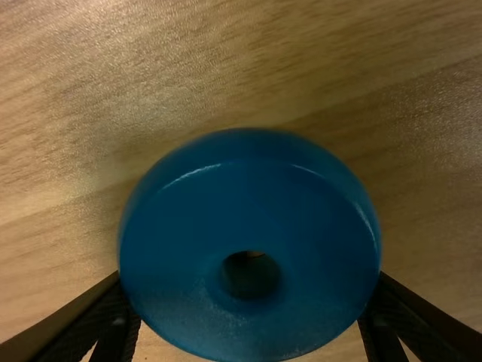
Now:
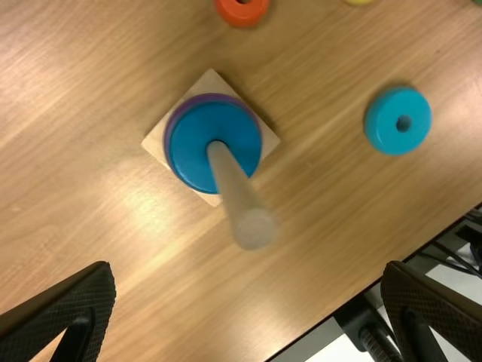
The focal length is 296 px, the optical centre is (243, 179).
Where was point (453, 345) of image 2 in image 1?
on the gripper
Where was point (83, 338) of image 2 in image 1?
on the gripper
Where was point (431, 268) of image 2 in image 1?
out of view
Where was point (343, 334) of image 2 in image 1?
out of view
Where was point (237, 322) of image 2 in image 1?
out of view
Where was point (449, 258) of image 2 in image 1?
out of view
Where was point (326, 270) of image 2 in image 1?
out of view
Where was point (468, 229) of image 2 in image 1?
out of view
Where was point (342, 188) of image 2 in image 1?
out of view
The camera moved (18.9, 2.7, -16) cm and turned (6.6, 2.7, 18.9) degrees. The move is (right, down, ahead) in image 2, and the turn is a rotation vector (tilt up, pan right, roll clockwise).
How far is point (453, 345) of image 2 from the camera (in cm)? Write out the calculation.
In image 1: it moves with the camera, so can't triangulate
Depth by eye ≈ 5.9 cm
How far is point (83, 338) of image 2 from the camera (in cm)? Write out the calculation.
In image 1: it moves with the camera, so can't triangulate
Depth by eye ≈ 6.8 cm
